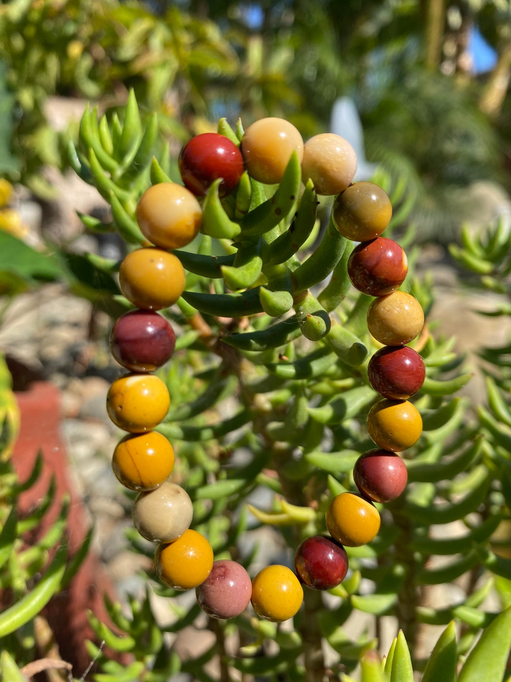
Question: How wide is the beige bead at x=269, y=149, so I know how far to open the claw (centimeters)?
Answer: I'd put it at 1.0 centimetres.

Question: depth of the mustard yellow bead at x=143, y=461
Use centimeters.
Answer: Roughly 12.2 centimetres from the viewpoint.

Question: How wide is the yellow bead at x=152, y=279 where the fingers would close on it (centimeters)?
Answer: About 1.0 centimetres, judging by the image.

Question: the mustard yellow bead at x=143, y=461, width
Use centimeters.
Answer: I'd put it at 1.0 centimetres.

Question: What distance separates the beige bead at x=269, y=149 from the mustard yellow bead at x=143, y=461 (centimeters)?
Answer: Best guess: 5.2 centimetres.

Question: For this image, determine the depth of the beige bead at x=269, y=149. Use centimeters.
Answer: Depth: 11.8 centimetres.

